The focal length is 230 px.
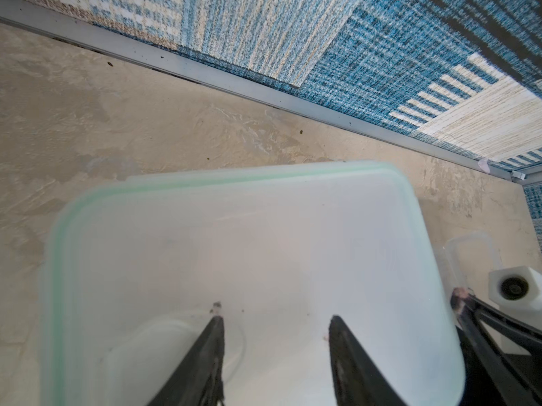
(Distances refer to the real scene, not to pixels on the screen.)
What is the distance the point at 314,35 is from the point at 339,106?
0.099m

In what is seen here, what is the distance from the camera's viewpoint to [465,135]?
0.363 m

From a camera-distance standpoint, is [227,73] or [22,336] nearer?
[22,336]

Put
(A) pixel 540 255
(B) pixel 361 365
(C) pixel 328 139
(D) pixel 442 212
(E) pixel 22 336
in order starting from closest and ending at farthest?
1. (B) pixel 361 365
2. (E) pixel 22 336
3. (C) pixel 328 139
4. (D) pixel 442 212
5. (A) pixel 540 255

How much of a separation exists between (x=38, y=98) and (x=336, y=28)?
9.19 inches

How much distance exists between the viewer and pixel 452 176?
1.174 feet

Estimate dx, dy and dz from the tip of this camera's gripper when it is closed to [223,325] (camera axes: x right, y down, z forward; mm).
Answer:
(-23, -1, -1)

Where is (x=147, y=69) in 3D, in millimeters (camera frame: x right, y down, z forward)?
(-100, -102, 185)

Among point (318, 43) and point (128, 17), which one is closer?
point (128, 17)

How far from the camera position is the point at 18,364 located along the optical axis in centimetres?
11.9

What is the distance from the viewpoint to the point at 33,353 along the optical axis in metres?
0.123

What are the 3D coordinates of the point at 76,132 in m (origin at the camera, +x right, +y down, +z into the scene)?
(-0.126, -0.043, 0.150)

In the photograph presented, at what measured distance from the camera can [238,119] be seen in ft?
0.691

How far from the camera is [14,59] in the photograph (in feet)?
0.482

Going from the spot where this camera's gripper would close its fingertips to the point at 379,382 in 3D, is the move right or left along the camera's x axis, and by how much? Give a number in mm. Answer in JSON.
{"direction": "right", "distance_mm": 27}

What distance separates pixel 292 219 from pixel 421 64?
0.248m

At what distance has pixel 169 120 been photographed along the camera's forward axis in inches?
7.14

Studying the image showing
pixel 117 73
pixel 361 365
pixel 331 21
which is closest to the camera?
pixel 361 365

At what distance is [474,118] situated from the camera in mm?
323

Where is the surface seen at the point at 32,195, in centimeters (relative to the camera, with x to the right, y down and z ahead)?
(-13.6, -0.4, 13.4)

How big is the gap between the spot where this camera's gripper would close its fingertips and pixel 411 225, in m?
0.101

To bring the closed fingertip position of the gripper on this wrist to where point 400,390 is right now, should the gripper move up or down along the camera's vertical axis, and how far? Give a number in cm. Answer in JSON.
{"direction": "down", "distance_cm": 6.7}

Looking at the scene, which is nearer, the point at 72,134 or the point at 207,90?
the point at 72,134

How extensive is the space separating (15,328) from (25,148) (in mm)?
93

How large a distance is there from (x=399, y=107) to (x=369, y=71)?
0.084 m

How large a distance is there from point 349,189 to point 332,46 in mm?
167

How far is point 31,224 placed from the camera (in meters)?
0.131
